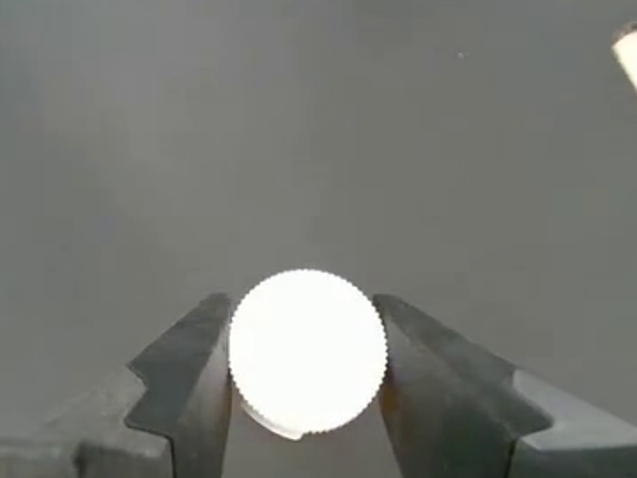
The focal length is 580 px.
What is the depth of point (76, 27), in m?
0.25
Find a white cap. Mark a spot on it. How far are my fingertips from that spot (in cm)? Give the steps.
Where the fingertips would meet: pixel (300, 329), depth ≈ 11.0 cm
White cap: pixel (306, 346), depth ≈ 8.9 cm
Ahead = object depth - fingertip depth = 8.9 - 11.0 = -2.1 cm
Right of the fingertips ≈ -0.1 cm
Down from the fingertips ≈ -0.1 cm
Total distance = sqrt(ahead^2 + right^2 + down^2) = sqrt((-2.1)^2 + (-0.1)^2 + (-0.1)^2) = 2.1 cm
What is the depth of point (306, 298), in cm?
9.2
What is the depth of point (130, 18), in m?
0.25
